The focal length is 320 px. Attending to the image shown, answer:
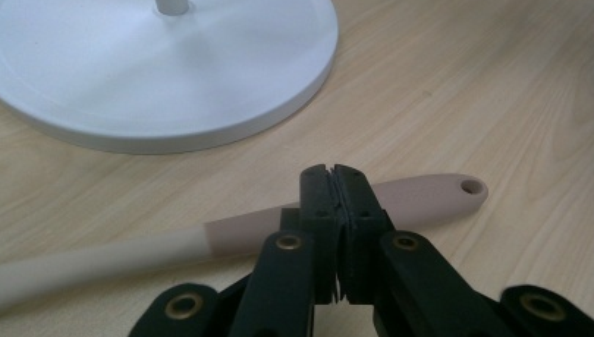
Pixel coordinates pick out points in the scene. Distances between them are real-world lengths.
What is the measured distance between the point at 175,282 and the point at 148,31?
144 millimetres

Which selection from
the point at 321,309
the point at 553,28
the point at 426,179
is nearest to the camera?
the point at 321,309

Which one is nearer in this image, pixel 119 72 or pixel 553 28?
pixel 119 72

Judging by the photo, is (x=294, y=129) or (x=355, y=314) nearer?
(x=355, y=314)

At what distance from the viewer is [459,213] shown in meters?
0.145

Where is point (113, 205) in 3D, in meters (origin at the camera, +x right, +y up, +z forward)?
(-0.080, -0.016, 0.139)

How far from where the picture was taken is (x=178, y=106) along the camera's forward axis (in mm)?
158

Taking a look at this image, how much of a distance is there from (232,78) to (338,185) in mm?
108

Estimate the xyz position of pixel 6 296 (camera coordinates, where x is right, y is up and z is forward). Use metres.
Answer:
(-0.097, -0.043, 0.107)

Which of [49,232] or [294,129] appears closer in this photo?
[49,232]

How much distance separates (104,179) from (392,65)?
181 mm

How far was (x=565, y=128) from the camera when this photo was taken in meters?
0.198

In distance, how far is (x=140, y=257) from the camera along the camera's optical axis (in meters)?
0.114

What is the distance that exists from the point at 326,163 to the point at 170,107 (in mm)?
82

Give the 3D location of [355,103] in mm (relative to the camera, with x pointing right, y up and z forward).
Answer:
(35, 39, 189)

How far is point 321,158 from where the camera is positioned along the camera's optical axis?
0.165m

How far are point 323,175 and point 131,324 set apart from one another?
3.55 inches

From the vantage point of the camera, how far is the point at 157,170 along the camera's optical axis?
150 mm

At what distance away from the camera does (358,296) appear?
7.7 centimetres

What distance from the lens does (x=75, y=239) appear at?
129 millimetres

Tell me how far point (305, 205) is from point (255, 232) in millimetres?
48

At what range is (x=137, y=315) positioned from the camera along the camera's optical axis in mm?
117

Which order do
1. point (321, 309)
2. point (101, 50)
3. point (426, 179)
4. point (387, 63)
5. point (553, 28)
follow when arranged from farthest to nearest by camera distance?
point (553, 28)
point (387, 63)
point (101, 50)
point (426, 179)
point (321, 309)
